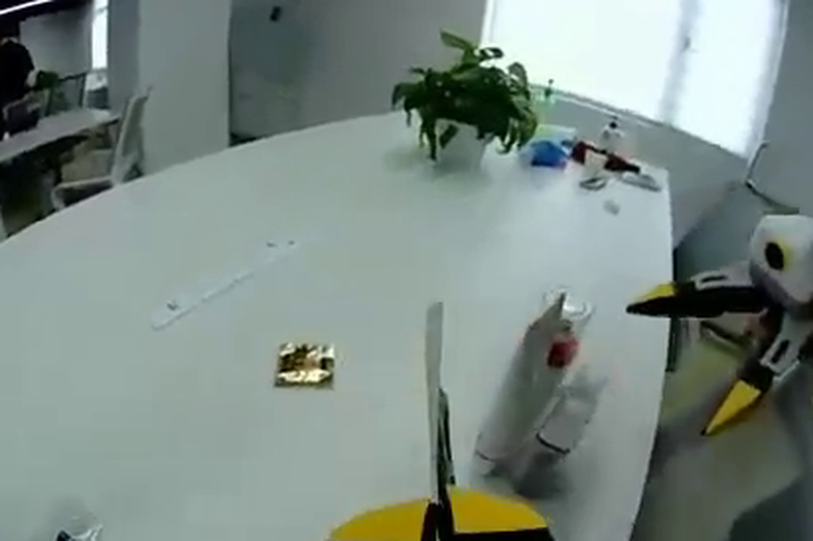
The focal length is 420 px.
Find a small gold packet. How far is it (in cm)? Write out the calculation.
Pixel: (306, 366)
Edges: (277, 364), (334, 367)
Apparent size = √((334 − 277)² + (367 − 364)²) = 57 px
Real size ≈ 6.5 cm
Depth = focal length × real size / apparent size = 420 × 6.5 / 57 = 47.9 cm
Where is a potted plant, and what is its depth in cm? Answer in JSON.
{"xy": [468, 103], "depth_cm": 91.5}
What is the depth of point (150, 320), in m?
0.472
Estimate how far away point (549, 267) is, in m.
0.694
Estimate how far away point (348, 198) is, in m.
0.836
